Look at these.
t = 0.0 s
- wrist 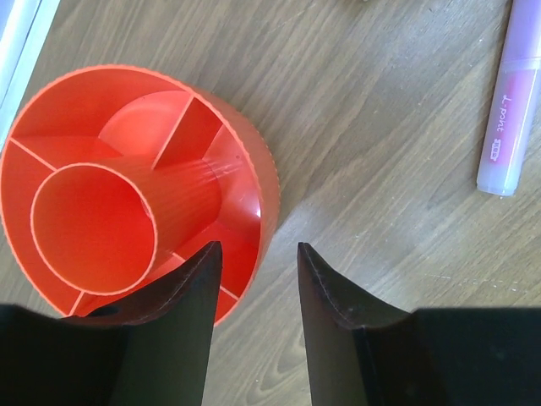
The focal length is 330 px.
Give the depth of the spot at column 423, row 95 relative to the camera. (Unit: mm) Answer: Around 215 mm.
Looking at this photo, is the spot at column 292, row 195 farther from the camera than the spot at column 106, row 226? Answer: yes
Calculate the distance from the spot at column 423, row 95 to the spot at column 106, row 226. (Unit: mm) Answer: Roughly 210 mm in a straight line.
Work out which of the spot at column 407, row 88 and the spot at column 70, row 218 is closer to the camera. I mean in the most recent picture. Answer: Going with the spot at column 70, row 218.
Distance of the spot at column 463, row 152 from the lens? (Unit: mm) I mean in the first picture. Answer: Estimated at 219 mm.
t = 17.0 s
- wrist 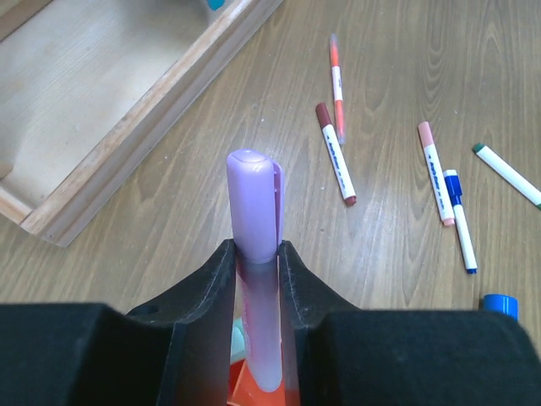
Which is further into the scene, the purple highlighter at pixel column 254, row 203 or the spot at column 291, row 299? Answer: The farther one is the purple highlighter at pixel column 254, row 203.
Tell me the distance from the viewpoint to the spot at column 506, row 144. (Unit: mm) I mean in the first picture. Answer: That's 196 mm.
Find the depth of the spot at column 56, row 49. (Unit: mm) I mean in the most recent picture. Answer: That's 375 mm.
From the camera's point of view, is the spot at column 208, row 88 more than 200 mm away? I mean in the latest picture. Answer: yes
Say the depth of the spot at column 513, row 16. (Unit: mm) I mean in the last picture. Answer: 464 mm or so.
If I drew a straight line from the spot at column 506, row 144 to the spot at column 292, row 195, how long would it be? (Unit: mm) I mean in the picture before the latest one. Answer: I'd say 139 mm.
